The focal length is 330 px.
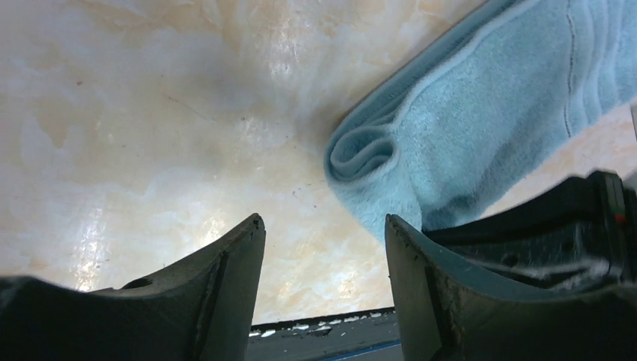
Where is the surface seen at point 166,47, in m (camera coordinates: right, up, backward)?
(-0.060, 0.051, -0.123)

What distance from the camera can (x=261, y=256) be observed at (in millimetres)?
143

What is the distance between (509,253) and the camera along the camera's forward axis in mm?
186

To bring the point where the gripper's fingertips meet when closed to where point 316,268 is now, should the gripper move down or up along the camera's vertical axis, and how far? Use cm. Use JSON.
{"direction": "down", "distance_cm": 4.7}

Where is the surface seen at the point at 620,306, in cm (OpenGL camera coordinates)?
(3.3, -1.4, -3.6)

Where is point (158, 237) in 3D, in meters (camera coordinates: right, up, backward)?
(-0.087, -0.030, -0.170)

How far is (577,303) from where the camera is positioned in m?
0.041

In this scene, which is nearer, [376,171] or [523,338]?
[523,338]

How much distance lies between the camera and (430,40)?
0.174 m

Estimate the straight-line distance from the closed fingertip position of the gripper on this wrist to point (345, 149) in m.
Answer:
0.041

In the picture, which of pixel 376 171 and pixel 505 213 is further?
pixel 505 213

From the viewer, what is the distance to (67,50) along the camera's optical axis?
0.111 metres

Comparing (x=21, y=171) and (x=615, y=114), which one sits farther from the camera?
(x=615, y=114)

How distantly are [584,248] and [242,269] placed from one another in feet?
0.513

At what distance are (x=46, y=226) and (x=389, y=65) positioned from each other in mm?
180

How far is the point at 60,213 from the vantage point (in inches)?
5.56

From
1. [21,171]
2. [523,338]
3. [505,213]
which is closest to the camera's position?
[523,338]

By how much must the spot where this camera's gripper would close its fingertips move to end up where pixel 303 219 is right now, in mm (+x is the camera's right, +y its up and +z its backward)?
(-13, -6, -61)

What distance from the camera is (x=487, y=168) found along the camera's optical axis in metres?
0.236

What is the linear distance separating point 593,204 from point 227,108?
0.609ft

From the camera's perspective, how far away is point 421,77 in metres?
0.176

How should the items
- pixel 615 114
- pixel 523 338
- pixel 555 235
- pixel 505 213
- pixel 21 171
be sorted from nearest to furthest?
pixel 523 338
pixel 21 171
pixel 555 235
pixel 505 213
pixel 615 114

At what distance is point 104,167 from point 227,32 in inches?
3.06

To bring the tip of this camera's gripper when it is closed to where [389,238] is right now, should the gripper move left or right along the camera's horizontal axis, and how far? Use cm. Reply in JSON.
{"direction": "right", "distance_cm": 2.8}

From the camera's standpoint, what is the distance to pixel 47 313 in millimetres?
37

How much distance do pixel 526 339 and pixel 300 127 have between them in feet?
0.450

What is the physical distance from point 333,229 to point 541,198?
0.129m
